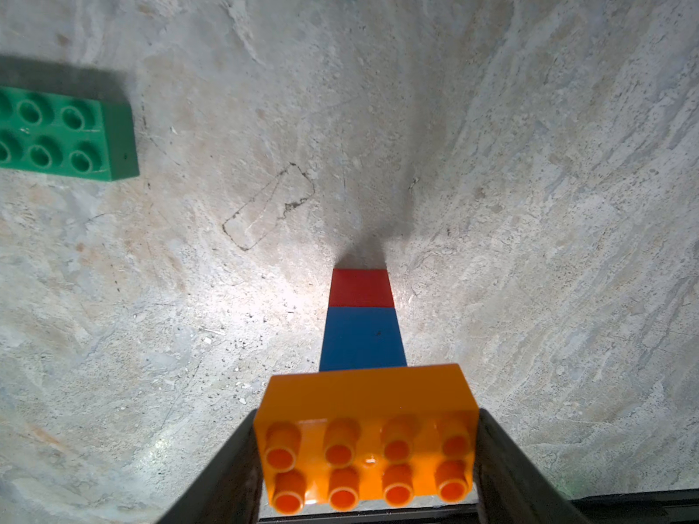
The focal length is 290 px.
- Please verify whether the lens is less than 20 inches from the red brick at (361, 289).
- yes
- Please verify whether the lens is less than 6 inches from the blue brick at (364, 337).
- yes
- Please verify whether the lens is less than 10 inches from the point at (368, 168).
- yes
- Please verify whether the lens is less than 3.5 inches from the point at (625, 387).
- no
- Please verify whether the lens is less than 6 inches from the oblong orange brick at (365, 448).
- yes
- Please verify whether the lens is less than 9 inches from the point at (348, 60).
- yes
